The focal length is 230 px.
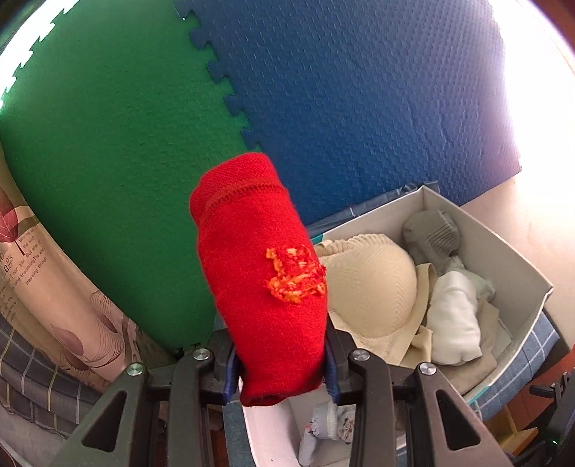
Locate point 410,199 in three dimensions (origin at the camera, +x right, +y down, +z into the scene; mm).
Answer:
(165, -47, 273)

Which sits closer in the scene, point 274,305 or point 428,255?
point 274,305

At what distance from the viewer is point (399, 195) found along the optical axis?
0.489m

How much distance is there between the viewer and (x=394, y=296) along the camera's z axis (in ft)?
0.646

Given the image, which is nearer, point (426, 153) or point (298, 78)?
point (298, 78)

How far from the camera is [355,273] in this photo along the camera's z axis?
21.9 centimetres

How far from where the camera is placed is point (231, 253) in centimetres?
8.6

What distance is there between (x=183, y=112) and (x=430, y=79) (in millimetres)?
543

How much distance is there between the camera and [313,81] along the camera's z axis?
353mm

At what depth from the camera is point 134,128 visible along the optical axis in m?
0.321

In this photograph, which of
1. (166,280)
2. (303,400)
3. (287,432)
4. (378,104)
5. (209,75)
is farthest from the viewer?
(166,280)

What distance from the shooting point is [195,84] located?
0.310m

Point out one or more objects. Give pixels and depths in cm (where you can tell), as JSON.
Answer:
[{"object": "white shoebox", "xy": [507, 250]}, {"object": "beige bra", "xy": [369, 287], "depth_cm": 20.5}, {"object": "rolled red underwear", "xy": [262, 275], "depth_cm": 8.1}]

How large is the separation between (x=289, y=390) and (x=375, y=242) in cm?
22.0

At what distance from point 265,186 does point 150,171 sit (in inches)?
15.58

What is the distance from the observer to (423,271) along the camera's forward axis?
226 millimetres

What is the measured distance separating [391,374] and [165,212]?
0.476m

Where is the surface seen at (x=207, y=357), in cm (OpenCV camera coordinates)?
(-2.9, 4.5, 7.1)
